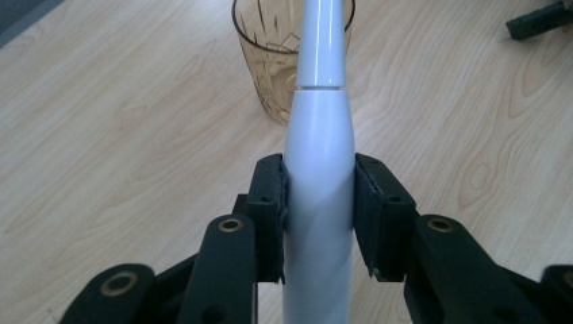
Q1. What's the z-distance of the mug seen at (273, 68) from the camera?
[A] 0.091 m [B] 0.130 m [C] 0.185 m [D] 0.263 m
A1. [C]

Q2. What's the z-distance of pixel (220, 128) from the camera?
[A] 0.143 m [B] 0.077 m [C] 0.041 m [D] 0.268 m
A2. [D]

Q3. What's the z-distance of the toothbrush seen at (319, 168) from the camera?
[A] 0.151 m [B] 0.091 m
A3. [B]

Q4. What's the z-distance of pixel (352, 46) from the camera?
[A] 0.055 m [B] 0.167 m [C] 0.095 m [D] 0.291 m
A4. [D]

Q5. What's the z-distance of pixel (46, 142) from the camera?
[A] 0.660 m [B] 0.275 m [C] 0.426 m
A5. [B]

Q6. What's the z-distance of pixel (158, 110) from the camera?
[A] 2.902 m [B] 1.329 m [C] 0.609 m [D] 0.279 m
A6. [D]

